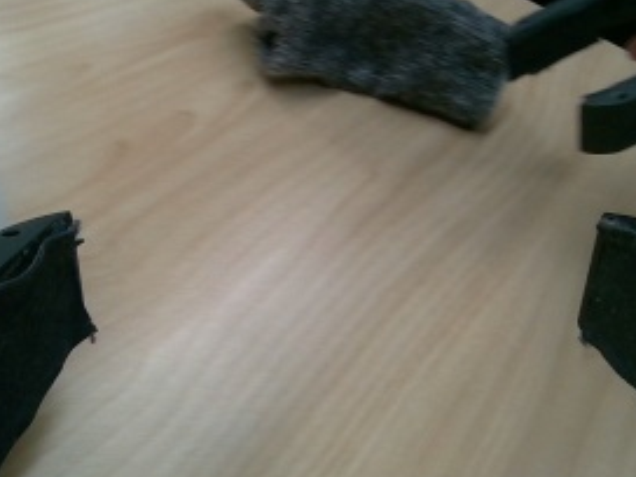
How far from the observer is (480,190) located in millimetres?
288

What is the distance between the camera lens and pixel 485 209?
0.916 ft

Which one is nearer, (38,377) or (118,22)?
(38,377)

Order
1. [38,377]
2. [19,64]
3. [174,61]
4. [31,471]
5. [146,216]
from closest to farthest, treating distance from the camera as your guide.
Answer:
[38,377] → [31,471] → [146,216] → [19,64] → [174,61]

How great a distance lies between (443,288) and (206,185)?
0.389 feet

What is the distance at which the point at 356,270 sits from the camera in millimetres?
229

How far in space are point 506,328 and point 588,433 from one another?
49 millimetres

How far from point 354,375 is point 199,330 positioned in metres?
0.06

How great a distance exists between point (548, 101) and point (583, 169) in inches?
2.81

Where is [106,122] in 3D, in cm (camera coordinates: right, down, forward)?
(-10.6, -5.8, 24.6)

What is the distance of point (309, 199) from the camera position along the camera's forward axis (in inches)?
9.79

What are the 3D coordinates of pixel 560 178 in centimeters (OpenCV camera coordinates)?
(14.4, -3.6, 31.4)

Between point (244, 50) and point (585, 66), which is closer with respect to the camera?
point (244, 50)

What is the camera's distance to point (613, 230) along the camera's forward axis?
8.5 cm

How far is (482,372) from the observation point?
0.21 metres

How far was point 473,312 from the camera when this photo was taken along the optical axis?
232mm

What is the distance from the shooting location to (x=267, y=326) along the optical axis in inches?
7.84

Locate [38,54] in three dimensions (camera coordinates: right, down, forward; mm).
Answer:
(-154, -101, 264)

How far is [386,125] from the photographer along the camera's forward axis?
30.4cm

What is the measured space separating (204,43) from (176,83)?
48 millimetres

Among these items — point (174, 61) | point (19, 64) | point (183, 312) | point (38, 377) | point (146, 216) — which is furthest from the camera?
point (174, 61)

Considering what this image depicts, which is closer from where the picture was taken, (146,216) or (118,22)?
(146,216)

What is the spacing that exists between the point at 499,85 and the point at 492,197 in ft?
0.24
